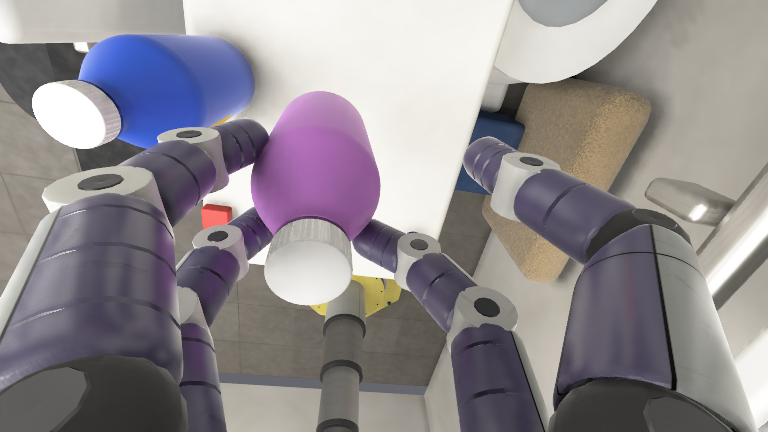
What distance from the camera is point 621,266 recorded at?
0.276ft

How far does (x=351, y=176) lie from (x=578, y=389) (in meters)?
0.13

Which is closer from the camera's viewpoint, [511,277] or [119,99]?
[119,99]

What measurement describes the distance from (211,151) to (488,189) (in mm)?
137

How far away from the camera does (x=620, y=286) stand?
77 mm

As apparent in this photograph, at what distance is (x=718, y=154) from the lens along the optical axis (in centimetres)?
63.8

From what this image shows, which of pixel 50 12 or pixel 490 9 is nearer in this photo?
pixel 490 9

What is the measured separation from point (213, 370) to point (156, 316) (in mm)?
69

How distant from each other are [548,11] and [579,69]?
6.14 inches

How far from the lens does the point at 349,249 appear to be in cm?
13.8

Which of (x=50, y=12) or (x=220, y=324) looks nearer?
(x=50, y=12)

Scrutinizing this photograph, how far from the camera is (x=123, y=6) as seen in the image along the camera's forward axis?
0.55m

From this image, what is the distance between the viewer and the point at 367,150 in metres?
0.19

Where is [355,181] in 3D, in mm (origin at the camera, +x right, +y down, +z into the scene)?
(-15, -18, 170)

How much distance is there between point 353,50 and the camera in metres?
0.41

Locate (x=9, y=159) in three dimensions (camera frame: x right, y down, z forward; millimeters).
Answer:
(-1484, -224, 1257)

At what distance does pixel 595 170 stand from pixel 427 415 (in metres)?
1.90

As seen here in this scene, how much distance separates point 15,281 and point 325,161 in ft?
0.38

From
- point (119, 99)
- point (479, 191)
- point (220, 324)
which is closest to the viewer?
point (119, 99)

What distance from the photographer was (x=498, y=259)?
4.716 ft

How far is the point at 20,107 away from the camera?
3.829 ft

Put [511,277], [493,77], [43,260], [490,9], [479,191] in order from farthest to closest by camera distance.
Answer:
[511,277] > [479,191] > [493,77] > [490,9] > [43,260]

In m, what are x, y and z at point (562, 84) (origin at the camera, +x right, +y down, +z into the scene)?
(0.540, -0.398, 0.960)
